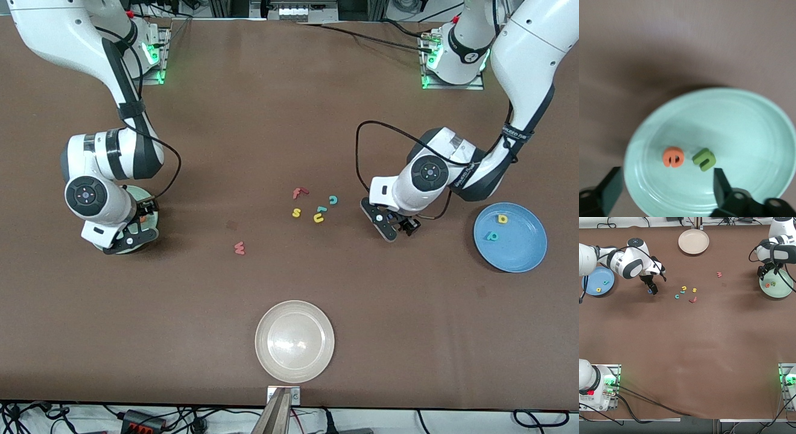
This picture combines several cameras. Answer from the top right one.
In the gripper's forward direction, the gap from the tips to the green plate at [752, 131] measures 1.9 inches.
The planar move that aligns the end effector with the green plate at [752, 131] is 3.8 inches right and 1.1 inches up.
